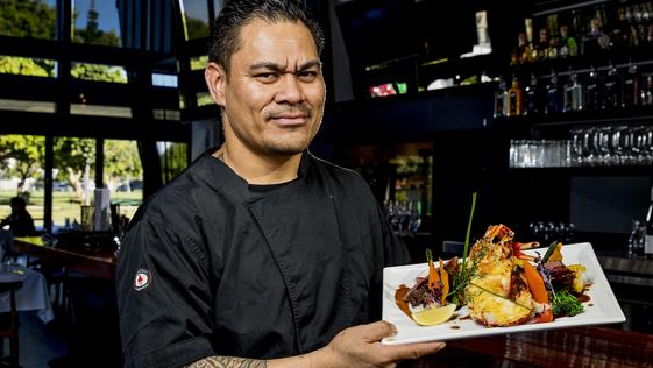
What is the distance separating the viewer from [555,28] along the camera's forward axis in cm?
513

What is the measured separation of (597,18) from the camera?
483 centimetres

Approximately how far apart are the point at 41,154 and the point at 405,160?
19.8 feet

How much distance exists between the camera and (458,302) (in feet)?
4.90

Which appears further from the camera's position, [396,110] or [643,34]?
[396,110]

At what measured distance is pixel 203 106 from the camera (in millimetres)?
9580

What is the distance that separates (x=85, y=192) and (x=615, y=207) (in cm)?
824

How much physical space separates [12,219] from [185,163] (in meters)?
2.59

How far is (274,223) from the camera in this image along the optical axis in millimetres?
1562

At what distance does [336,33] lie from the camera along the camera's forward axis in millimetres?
8081

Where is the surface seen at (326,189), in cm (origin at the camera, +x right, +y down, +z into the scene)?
(0, 1, 168)

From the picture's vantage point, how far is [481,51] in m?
5.89

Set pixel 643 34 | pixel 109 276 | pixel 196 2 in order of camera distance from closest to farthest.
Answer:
pixel 109 276
pixel 643 34
pixel 196 2

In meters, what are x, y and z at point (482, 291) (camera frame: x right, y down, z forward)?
(0.29, 0.20, 1.43)

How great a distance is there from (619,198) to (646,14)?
1315mm

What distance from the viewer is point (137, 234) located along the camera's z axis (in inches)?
57.3

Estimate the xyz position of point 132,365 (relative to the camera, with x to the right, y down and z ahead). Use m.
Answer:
(-0.35, 0.33, 1.37)

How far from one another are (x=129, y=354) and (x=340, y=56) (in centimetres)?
687

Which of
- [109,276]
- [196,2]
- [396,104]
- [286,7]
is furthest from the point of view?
[196,2]

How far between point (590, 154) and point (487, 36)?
149 centimetres

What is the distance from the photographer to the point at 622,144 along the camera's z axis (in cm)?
454

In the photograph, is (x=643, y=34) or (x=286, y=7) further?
(x=643, y=34)

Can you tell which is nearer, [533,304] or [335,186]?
[533,304]
